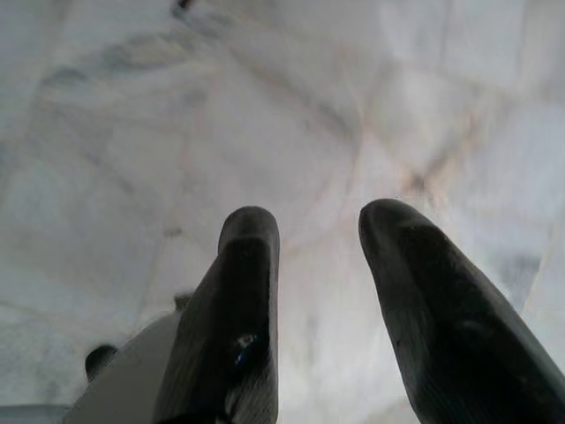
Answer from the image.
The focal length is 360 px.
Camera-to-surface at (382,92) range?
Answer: That's 69.0 centimeters.
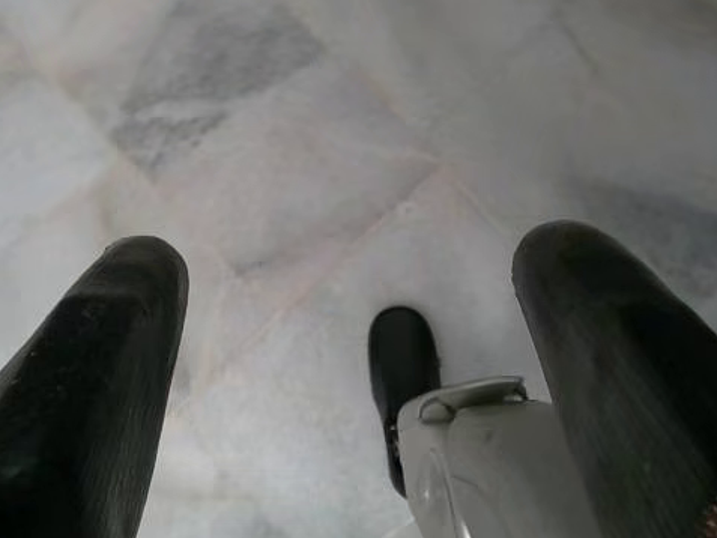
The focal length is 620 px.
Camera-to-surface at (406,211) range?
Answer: That's 65.6 centimeters.
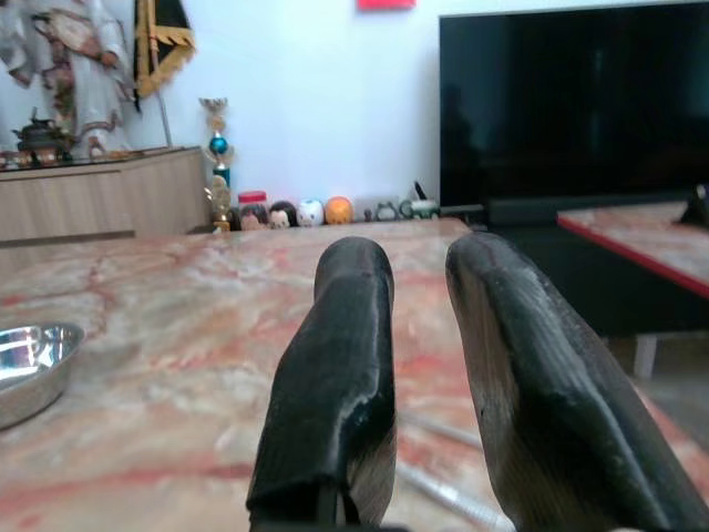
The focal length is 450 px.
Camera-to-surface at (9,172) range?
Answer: That's 106.3 centimeters.
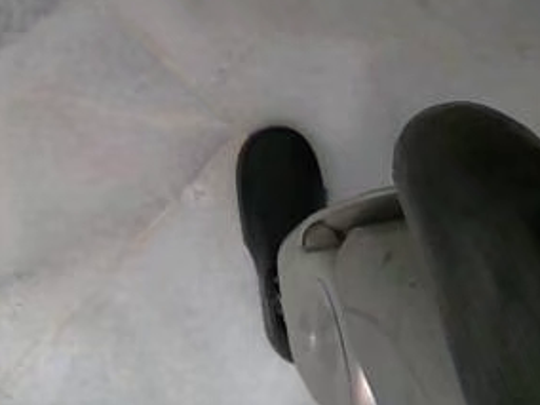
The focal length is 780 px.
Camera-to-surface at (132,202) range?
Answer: That's 64.4 centimeters.
